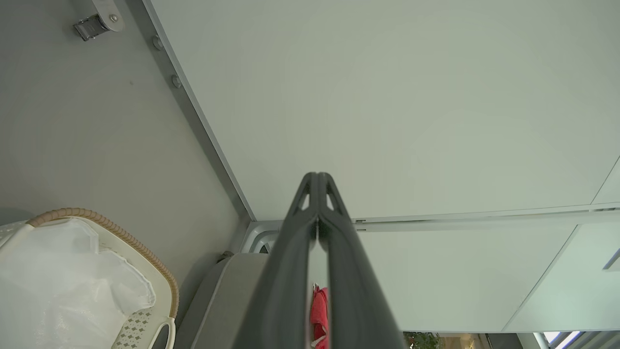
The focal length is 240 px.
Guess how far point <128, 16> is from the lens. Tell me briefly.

The z-distance from the camera to point <128, 16> is 54 centimeters.

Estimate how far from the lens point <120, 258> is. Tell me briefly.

The depth of point <120, 258> is 39 centimeters.

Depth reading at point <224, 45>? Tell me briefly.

Point <224, 45> sits 57 centimeters from the camera.

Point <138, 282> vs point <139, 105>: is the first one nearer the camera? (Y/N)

Y

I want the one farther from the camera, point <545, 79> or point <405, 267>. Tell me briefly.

Between point <405, 267> and point <545, 79>, the one that lies farther from the camera is point <405, 267>.

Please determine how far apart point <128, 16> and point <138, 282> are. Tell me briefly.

Going straight from point <128, 16> to point <138, 282> covers 62 centimeters.

